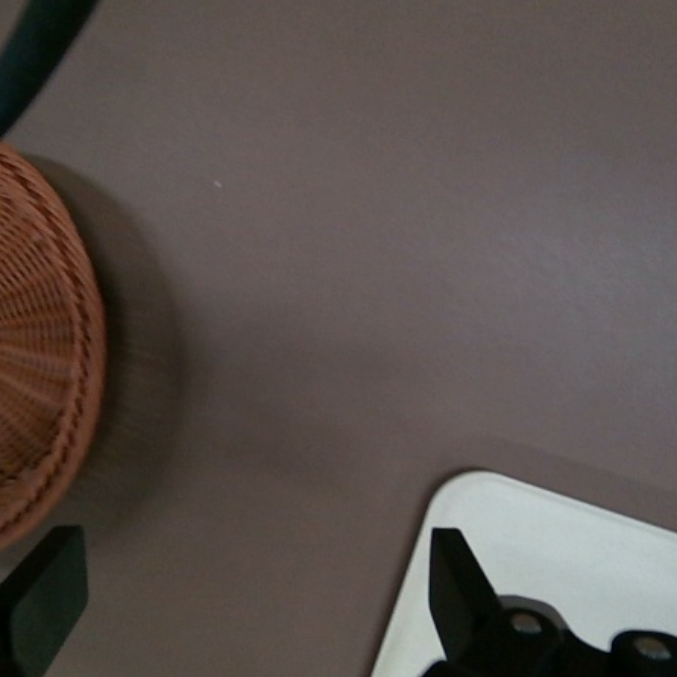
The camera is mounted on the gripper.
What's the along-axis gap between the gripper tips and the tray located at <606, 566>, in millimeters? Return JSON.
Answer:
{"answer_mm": 170}
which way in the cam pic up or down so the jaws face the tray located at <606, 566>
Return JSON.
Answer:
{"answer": "down"}
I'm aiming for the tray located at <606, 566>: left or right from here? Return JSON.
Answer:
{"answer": "right"}
